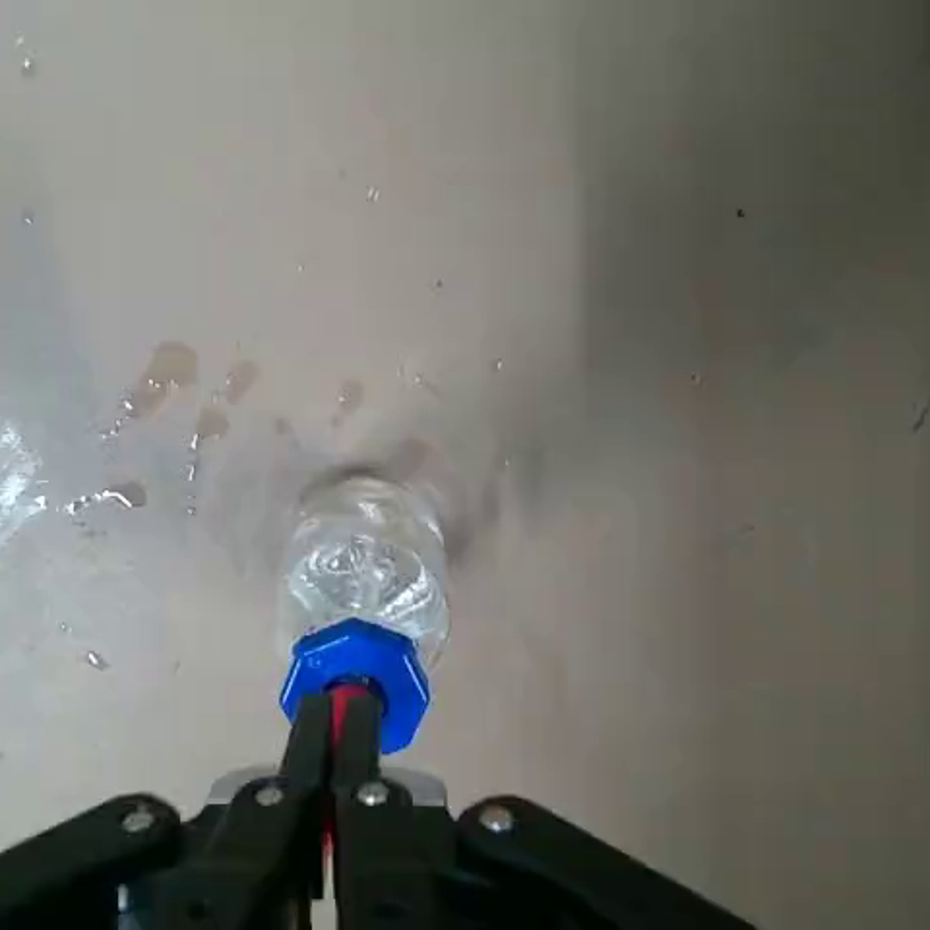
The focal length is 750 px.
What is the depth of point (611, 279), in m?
0.256
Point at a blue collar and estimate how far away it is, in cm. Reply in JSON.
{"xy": [355, 669], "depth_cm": 17.5}
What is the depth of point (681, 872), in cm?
31.9
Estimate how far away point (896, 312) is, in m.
0.257
